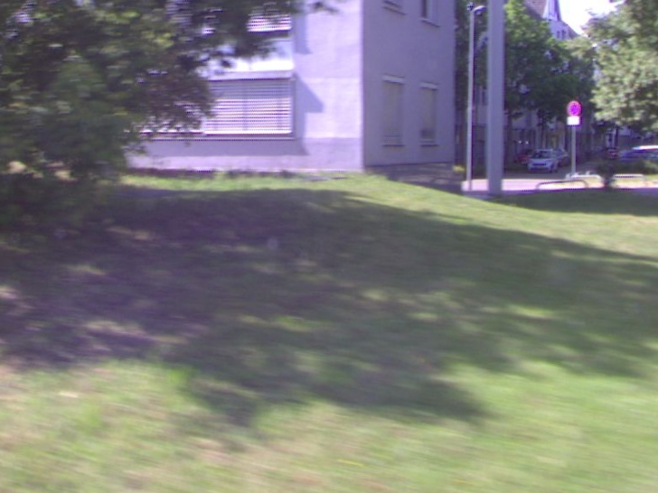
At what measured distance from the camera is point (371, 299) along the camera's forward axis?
646 cm

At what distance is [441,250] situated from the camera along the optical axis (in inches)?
332

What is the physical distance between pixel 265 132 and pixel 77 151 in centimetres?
1326

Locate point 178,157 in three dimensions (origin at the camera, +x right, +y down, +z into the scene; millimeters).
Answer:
(-3580, -2015, 20720)

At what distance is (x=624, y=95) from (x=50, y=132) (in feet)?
104

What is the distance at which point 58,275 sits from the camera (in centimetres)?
627

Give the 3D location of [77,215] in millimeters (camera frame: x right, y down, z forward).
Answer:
(-2445, -286, 8429)

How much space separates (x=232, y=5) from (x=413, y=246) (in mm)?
2823

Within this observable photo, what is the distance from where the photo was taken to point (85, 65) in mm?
7350

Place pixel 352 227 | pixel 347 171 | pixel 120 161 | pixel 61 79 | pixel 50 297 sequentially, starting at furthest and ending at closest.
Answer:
pixel 347 171
pixel 352 227
pixel 61 79
pixel 120 161
pixel 50 297

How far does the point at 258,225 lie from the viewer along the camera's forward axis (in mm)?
8713

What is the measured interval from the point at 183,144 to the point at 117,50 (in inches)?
542

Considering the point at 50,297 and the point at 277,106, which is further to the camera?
the point at 277,106

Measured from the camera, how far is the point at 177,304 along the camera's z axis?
231 inches

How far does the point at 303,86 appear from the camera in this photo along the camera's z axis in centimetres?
1958

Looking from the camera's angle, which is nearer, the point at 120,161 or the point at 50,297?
the point at 50,297

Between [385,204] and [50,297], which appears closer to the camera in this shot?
[50,297]

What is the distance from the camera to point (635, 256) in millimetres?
10401

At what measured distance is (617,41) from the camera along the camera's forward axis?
126 ft

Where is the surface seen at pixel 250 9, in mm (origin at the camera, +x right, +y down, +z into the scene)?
(-683, -1974, 7531)

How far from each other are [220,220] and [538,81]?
173ft

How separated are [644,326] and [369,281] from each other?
196 cm

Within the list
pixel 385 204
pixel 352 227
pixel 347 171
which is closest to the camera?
pixel 352 227
